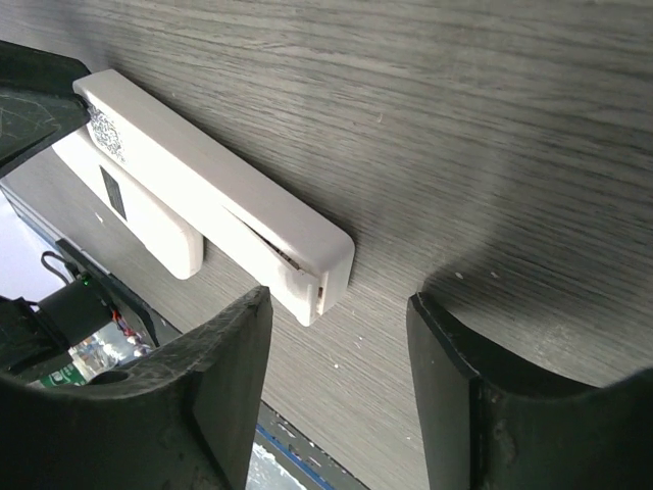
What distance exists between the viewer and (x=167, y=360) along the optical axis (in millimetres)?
84

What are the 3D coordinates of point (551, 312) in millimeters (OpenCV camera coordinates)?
(61, 18, 115)

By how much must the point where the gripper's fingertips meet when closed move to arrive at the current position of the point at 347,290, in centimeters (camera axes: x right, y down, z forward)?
(0.4, 0.1, 2.9)

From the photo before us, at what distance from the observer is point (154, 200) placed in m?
0.225

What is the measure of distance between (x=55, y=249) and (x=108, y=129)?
0.496 meters

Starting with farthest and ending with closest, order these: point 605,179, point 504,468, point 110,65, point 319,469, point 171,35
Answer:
point 319,469
point 110,65
point 171,35
point 605,179
point 504,468

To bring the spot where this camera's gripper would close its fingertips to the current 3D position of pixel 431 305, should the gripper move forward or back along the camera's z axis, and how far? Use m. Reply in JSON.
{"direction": "back", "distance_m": 0.029}

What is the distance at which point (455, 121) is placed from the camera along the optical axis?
0.342ft

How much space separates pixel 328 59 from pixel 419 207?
1.90 inches

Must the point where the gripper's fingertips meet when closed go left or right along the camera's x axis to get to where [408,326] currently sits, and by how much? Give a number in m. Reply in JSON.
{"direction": "right", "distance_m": 0.021}

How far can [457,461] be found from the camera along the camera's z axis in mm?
78

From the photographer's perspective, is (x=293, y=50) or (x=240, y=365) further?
(x=293, y=50)

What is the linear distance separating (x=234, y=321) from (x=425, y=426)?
5.4 centimetres

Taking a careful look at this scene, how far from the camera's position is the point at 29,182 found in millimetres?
513

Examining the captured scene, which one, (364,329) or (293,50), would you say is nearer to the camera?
(293,50)

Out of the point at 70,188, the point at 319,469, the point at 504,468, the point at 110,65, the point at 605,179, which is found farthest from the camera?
the point at 70,188

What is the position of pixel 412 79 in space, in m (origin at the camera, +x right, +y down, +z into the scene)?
(0.021, -0.040, 0.106)

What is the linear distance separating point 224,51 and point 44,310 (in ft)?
1.462

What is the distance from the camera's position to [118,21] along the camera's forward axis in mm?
185

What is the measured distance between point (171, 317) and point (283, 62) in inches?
12.82

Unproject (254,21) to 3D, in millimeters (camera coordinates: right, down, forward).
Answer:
(-21, -66, 132)

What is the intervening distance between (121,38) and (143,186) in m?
0.069

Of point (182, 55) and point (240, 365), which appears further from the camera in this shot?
point (182, 55)

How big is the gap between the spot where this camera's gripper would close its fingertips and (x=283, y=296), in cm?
2.5

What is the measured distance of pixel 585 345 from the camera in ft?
0.371

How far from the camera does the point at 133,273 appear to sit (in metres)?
0.412

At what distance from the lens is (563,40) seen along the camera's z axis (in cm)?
8.0
